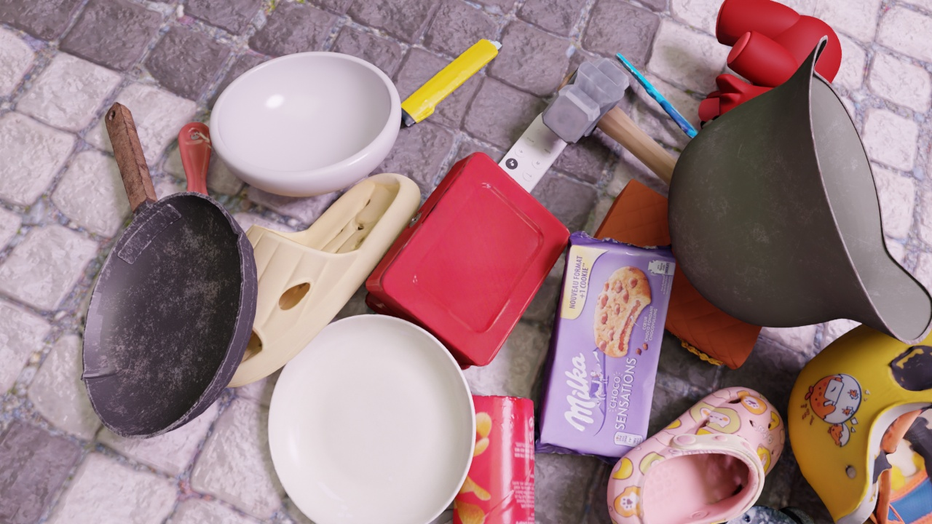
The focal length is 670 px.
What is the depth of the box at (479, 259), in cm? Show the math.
Opposite edges: (491, 158), (377, 313)
Actual size across the view: about 17.3 cm
Size in the image = sqrt((491 - 377)^2 + (313 - 158)^2) = 192 px
Depth = focal length * actual size / size in the image = 670 * 17.3 / 192 = 60.4 cm
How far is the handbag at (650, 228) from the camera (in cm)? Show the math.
Opposite edges: (615, 198), (744, 363)
Actual size across the view: about 20.2 cm
Size in the image = sqrt((744 - 615)^2 + (363 - 198)^2) = 209 px
Depth = focal length * actual size / size in the image = 670 * 20.2 / 209 = 64.8 cm
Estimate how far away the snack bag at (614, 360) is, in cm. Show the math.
Opposite edges: (624, 243), (589, 455)
Actual size across the view: about 19.0 cm
Size in the image = sqrt((624 - 589)^2 + (455 - 243)^2) = 215 px
Depth = focal length * actual size / size in the image = 670 * 19.0 / 215 = 59.2 cm
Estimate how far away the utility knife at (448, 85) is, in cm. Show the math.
Opposite edges: (401, 121), (495, 41)
Actual size across the view: about 13.4 cm
Size in the image = sqrt((495 - 401)^2 + (121 - 41)^2) = 123 px
Depth = focal length * actual size / size in the image = 670 * 13.4 / 123 = 73.0 cm
